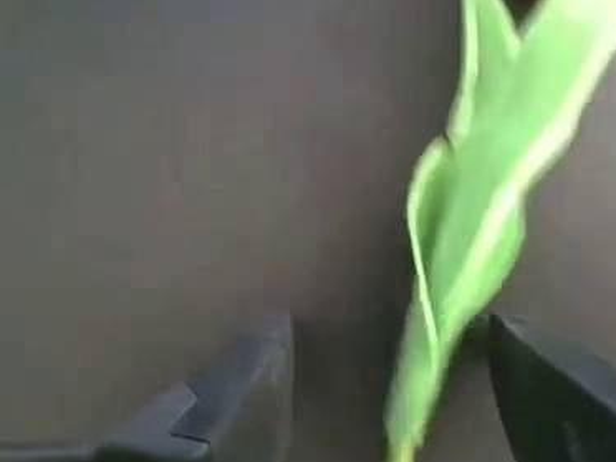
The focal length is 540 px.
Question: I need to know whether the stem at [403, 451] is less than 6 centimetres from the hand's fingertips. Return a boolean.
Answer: True

